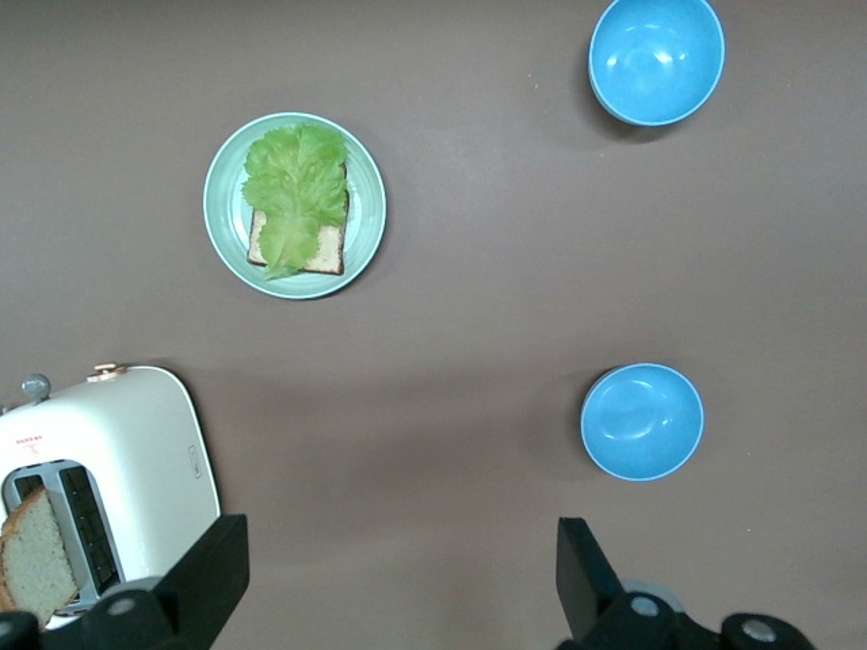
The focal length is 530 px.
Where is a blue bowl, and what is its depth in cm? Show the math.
Position in the image: (657, 50)
Edge pixels: (588, 62), (722, 62)
Size in the image = 722 - 588 = 134 px
True size ≈ 13.1 cm
Depth = focal length × true size / size in the image = 530 × 13.1 / 134 = 51.8 cm
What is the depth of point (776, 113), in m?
0.569
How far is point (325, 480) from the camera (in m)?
0.634
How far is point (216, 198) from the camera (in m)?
0.571
